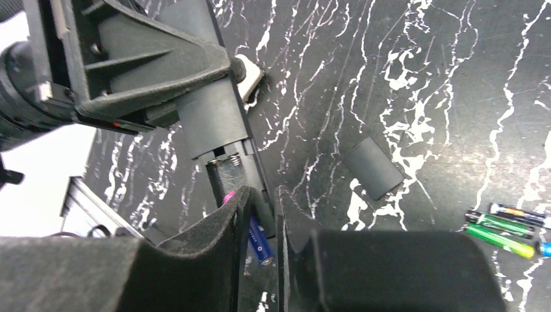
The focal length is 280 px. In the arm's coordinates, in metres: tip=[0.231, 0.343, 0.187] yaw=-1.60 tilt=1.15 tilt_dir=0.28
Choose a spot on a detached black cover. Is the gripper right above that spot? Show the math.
Detached black cover: pixel (373, 168)
Spot straight below the gripper: (261, 192)
Offset right in the picture ≈ 0.019 m
Offset up in the picture ≈ 0.031 m
Picture right, in the arm's axes = (cos(yaw), sin(yaw)) = (cos(-1.60), sin(-1.60)) = (-0.029, -1.000)
Picture up, in the arm's axes = (-sin(yaw), cos(yaw)) = (1.000, -0.029)
Move = offset right * picture right + offset up * picture up = 0.019 * (-0.029, -1.000) + 0.031 * (1.000, -0.029) = (0.030, -0.020) m
Target = tip + move = (0.231, 0.343) + (0.030, -0.020) = (0.261, 0.323) m
Distance to move = sqrt(0.030^2 + (-0.020)^2) = 0.036 m
Lined up (within 0.02 m)? 0.036 >= 0.02, so no
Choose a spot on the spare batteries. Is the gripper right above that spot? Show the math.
Spare batteries: pixel (503, 227)
Spot straight below the gripper: (261, 192)
Offset right in the picture ≈ 0.116 m
Offset up in the picture ≈ -0.025 m
Picture right, in the arm's axes = (cos(yaw), sin(yaw)) = (cos(-1.60), sin(-1.60)) = (-0.029, -1.000)
Picture up, in the arm's axes = (-sin(yaw), cos(yaw)) = (1.000, -0.029)
Move = offset right * picture right + offset up * picture up = 0.116 * (-0.029, -1.000) + (-0.025) * (1.000, -0.029) = (-0.028, -0.115) m
Target = tip + move = (0.231, 0.343) + (-0.028, -0.115) = (0.203, 0.228) m
Distance to move = sqrt((-0.028)^2 + (-0.115)^2) = 0.118 m
Lined up (within 0.02 m)? 0.118 >= 0.02, so no
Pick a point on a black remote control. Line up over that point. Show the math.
Black remote control: pixel (211, 117)
Spot straight below the gripper: (261, 192)
Offset right in the picture ≈ -0.022 m
Offset up in the picture ≈ 0.042 m
Picture right, in the arm's axes = (cos(yaw), sin(yaw)) = (cos(-1.60), sin(-1.60)) = (-0.029, -1.000)
Picture up, in the arm's axes = (-sin(yaw), cos(yaw)) = (1.000, -0.029)
Move = offset right * picture right + offset up * picture up = -0.022 * (-0.029, -1.000) + 0.042 * (1.000, -0.029) = (0.043, 0.021) m
Target = tip + move = (0.231, 0.343) + (0.043, 0.021) = (0.274, 0.364) m
Distance to move = sqrt(0.043^2 + 0.021^2) = 0.048 m
Lined up before moving (within 0.02 m)? 0.048 >= 0.02, so no
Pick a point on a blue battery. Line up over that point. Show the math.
Blue battery: pixel (260, 244)
Spot straight below the gripper: (261, 192)
Offset right in the picture ≈ 0.004 m
Offset up in the picture ≈ -0.026 m
Picture right, in the arm's axes = (cos(yaw), sin(yaw)) = (cos(-1.60), sin(-1.60)) = (-0.029, -1.000)
Picture up, in the arm's axes = (-sin(yaw), cos(yaw)) = (1.000, -0.029)
Move = offset right * picture right + offset up * picture up = 0.004 * (-0.029, -1.000) + (-0.026) * (1.000, -0.029) = (-0.026, -0.003) m
Target = tip + move = (0.231, 0.343) + (-0.026, -0.003) = (0.205, 0.340) m
Distance to move = sqrt((-0.026)^2 + (-0.003)^2) = 0.026 m
Lined up before moving (within 0.02 m)? 0.026 >= 0.02, so no
